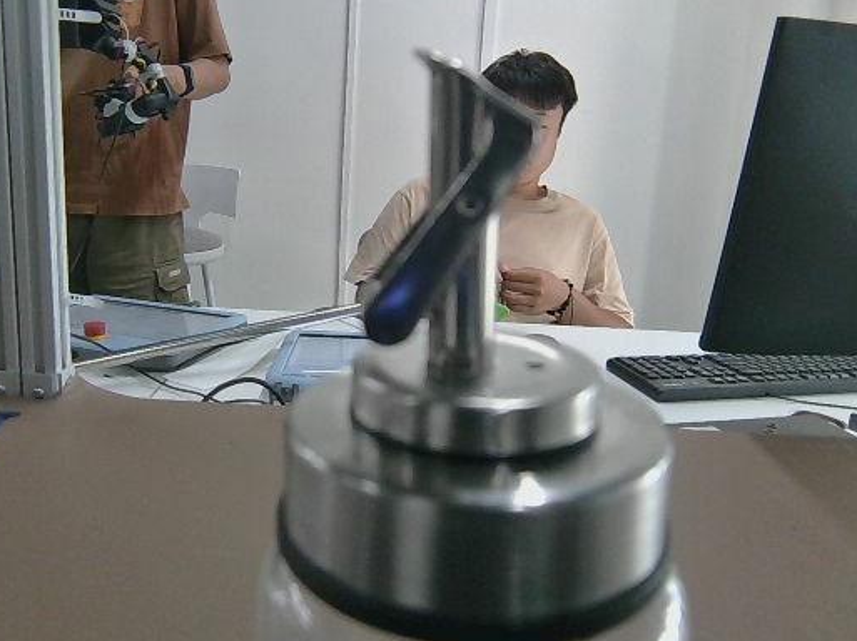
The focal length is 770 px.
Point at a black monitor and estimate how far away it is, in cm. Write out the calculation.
Position in the image: (816, 272)
Edge pixels: (806, 20), (806, 353)
Apparent span = 353 - 20 = 333 px
Real span: about 32.5 cm
Distance from the camera = focal length * real span / apparent span = 770 * 32.5 / 333 = 75.2 cm
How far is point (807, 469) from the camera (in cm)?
59.1
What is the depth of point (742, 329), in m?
0.761
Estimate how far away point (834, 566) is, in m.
0.461
